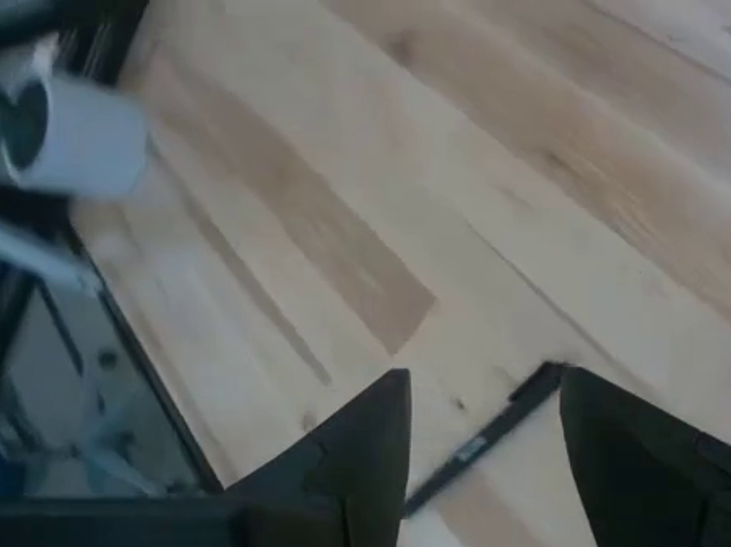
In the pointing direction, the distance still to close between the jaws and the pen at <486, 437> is 13.6 centimeters.
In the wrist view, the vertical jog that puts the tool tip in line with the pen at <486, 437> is 11.1 centimeters down.
